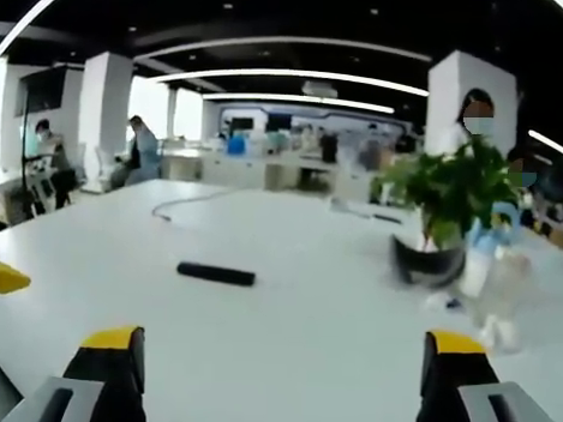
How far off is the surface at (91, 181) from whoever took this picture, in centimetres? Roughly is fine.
300 centimetres
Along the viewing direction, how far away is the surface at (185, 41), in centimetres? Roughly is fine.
327 centimetres
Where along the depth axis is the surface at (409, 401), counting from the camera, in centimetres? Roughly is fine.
20 centimetres
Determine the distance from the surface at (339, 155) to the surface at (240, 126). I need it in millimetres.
2621 millimetres
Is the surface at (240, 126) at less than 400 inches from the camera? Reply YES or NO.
YES
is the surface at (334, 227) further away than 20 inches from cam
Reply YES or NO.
YES
